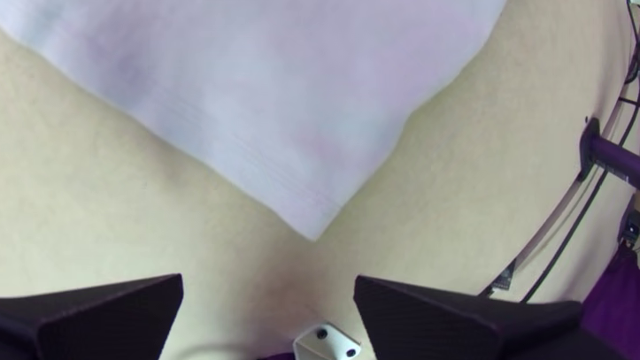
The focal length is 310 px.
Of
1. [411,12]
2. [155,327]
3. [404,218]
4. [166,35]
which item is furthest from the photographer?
[404,218]

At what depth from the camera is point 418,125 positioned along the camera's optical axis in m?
0.151

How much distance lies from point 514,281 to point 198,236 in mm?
284

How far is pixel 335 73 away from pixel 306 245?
0.087 meters

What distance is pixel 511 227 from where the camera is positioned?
20.9 centimetres

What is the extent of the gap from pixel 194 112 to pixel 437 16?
0.417ft

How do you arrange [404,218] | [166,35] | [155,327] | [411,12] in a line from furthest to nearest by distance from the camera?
[404,218] > [411,12] > [166,35] > [155,327]

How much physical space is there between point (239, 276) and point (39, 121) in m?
0.132

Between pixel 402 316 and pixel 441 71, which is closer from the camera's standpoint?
pixel 402 316

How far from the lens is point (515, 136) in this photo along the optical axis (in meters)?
0.176

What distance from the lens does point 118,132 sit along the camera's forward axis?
0.110 meters

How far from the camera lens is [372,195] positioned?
15.8 cm

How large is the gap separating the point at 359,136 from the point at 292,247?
0.215 feet

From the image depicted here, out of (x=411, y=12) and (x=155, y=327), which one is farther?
(x=411, y=12)

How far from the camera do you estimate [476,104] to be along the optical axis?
15.8cm

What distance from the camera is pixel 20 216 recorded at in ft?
0.338

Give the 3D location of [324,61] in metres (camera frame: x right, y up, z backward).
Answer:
(0.003, 0.051, -0.126)

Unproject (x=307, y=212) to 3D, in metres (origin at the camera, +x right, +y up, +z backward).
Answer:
(-0.006, -0.016, -0.151)

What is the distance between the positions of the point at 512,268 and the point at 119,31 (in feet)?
1.060

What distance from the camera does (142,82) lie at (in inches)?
4.19

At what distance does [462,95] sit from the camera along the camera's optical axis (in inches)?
6.00

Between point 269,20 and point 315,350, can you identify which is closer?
point 269,20

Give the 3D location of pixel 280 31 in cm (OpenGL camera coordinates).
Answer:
(-1.4, 6.2, -11.6)
